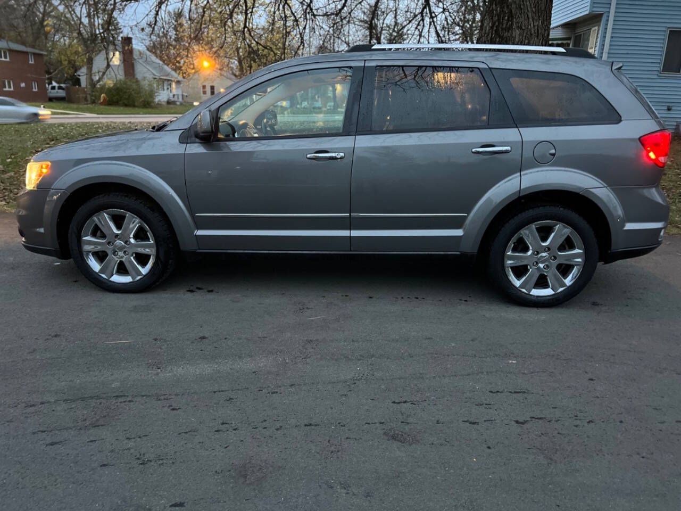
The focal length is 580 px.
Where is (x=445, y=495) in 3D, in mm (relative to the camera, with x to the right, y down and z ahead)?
(447, 1019, 2455)

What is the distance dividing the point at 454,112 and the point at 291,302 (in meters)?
1.96

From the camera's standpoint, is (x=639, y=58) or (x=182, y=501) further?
(x=639, y=58)

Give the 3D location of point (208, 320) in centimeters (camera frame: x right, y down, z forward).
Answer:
(-98, 48, 427)

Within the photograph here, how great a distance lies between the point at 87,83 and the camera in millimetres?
48594

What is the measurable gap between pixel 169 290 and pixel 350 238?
1.62 meters

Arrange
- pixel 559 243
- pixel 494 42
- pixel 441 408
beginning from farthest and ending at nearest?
pixel 494 42, pixel 559 243, pixel 441 408

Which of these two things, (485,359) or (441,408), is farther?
(485,359)

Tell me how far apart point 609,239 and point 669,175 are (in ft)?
25.2

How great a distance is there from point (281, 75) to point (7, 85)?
5910 cm

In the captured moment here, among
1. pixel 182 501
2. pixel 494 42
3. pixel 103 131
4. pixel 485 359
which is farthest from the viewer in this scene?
pixel 103 131

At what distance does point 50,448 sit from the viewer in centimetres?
273

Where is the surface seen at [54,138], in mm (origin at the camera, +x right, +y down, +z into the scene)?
(-6390, -2616, 12875)

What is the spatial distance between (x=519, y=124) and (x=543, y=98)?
0.29 m

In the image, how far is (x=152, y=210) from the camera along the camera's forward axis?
15.2ft

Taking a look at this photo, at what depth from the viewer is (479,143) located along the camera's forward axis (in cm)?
433

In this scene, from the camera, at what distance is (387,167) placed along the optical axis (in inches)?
172

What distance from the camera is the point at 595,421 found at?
9.93 feet

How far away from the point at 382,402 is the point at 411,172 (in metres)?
1.89

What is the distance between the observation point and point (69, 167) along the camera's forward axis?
4.59 meters

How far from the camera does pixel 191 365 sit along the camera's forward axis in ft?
11.7

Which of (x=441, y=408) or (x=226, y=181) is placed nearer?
(x=441, y=408)

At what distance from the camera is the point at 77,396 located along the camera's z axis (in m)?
3.19
